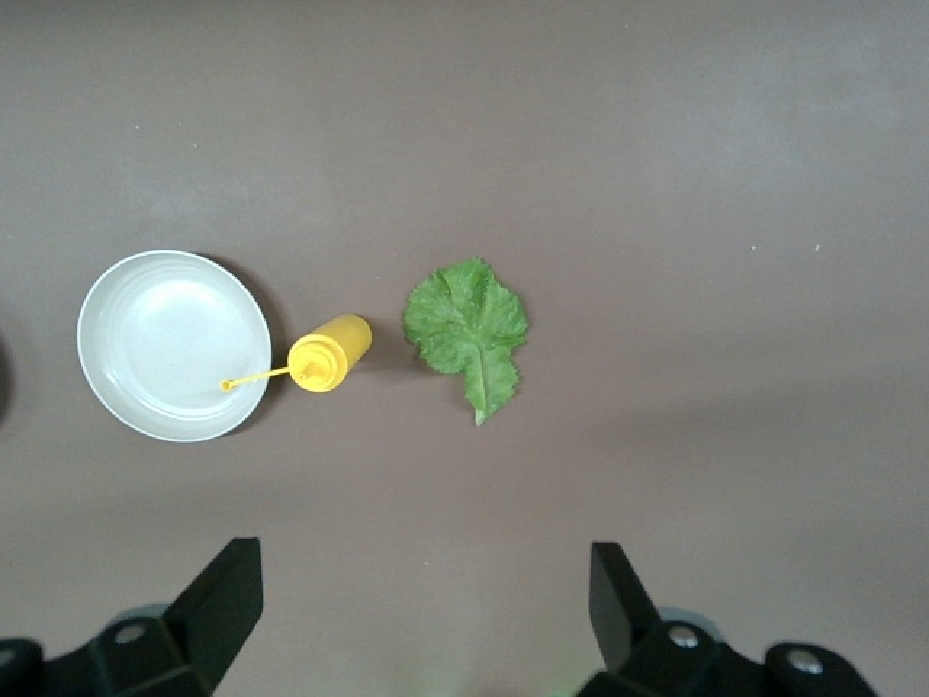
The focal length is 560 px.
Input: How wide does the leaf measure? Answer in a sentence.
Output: From the image, the width of the leaf is estimated at 14.0 centimetres.
